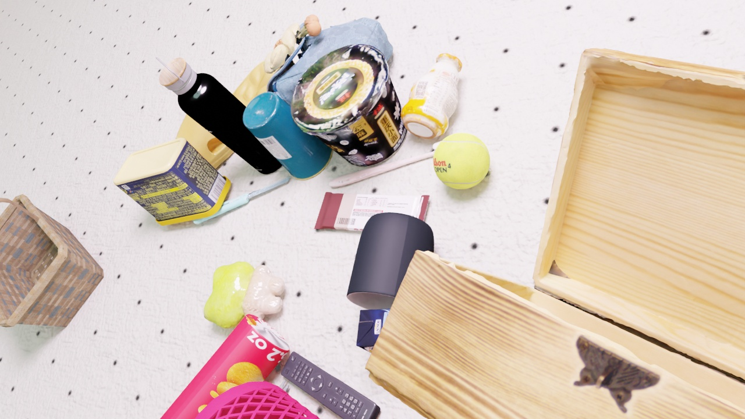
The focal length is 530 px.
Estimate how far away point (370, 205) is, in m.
0.676
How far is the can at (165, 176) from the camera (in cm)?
81.8
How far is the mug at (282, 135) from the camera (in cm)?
74.2
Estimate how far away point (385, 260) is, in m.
0.561
